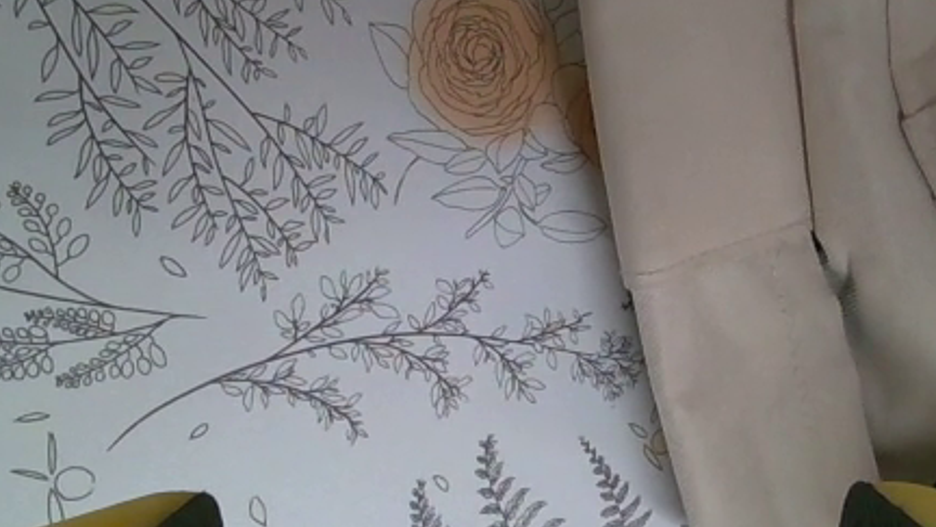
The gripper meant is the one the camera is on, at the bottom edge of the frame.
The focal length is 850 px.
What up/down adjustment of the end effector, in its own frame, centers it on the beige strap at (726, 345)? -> down: 54 mm
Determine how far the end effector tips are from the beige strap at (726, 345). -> 136 mm
